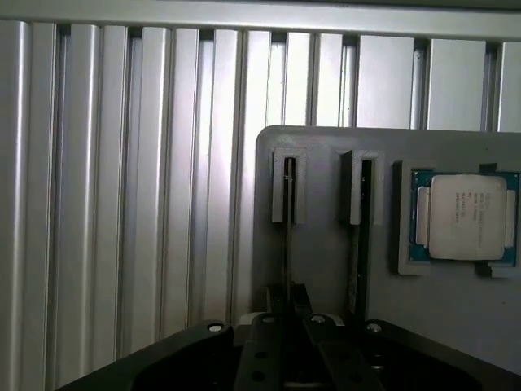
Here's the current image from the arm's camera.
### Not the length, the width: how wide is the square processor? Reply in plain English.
That'd be about 52 millimeters.

